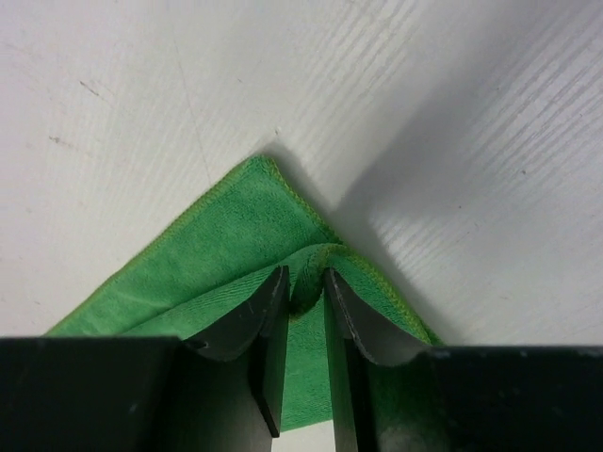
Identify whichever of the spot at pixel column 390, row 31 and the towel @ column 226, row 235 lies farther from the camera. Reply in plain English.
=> My answer is the towel @ column 226, row 235.
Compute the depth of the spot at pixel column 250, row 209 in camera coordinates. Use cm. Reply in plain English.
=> It's about 17.8 cm away.
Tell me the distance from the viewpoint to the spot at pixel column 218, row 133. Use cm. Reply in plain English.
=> It's 16.7 cm away.
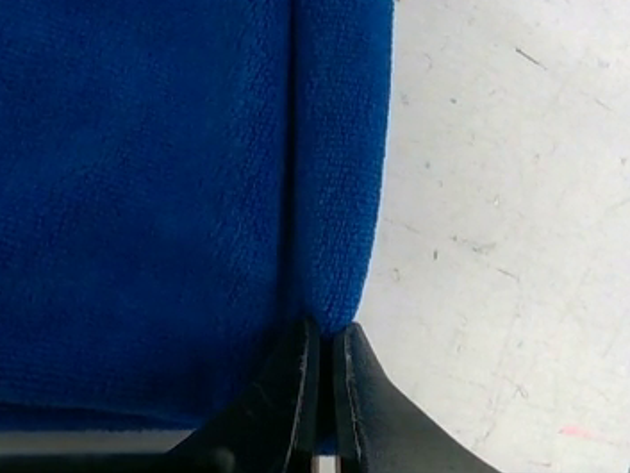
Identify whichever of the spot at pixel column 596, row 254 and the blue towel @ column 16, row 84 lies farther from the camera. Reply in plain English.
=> My answer is the spot at pixel column 596, row 254.
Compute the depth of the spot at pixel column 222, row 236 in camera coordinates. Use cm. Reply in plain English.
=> It's about 15.9 cm away.
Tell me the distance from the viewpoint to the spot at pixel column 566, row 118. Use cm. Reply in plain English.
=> It's 21.5 cm away.
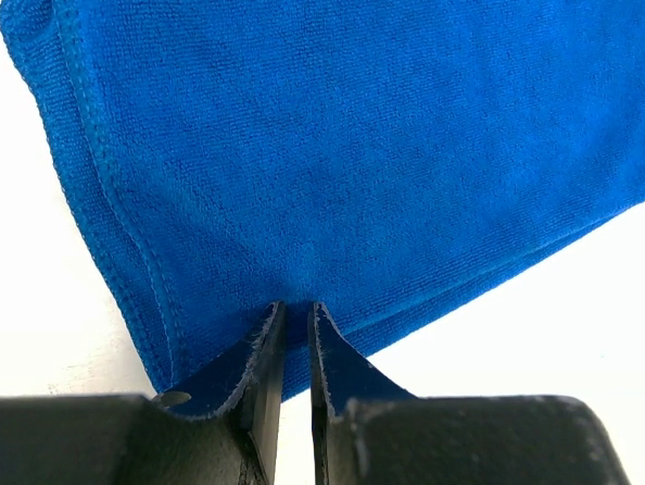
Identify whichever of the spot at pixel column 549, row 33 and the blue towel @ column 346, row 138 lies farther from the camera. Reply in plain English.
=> My answer is the spot at pixel column 549, row 33.
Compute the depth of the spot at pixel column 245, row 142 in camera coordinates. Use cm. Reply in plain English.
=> It's about 13.2 cm away.
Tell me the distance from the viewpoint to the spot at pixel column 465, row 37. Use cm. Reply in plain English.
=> It's 16.1 cm away.
